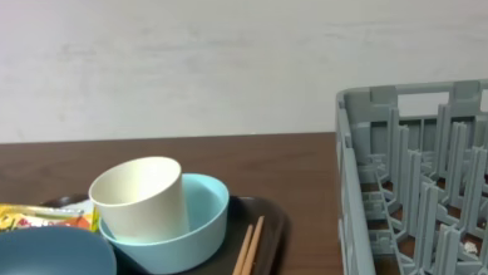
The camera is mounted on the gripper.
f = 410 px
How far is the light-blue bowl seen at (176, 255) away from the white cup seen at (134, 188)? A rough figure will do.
71 millimeters

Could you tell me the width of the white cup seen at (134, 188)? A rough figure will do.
66 millimeters

